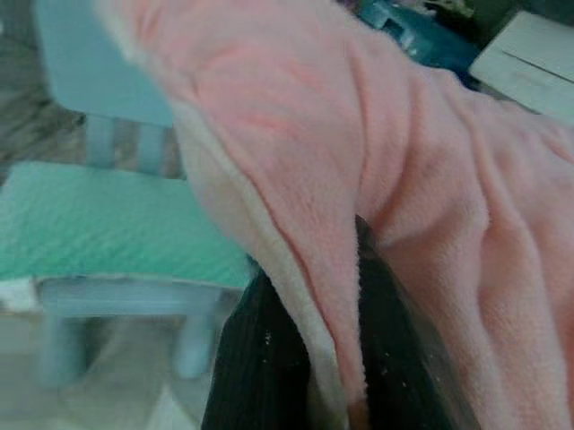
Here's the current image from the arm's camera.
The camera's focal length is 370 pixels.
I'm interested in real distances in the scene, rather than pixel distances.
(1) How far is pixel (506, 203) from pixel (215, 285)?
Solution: 56.0 centimeters
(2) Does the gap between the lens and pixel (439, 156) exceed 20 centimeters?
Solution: no
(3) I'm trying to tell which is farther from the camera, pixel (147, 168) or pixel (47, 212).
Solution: pixel (147, 168)
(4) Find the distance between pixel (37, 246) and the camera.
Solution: 51.8 centimeters
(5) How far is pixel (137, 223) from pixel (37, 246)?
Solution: 13.8 centimeters
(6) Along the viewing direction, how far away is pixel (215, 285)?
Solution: 61.9 centimeters
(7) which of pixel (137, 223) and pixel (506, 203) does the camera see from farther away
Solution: pixel (137, 223)
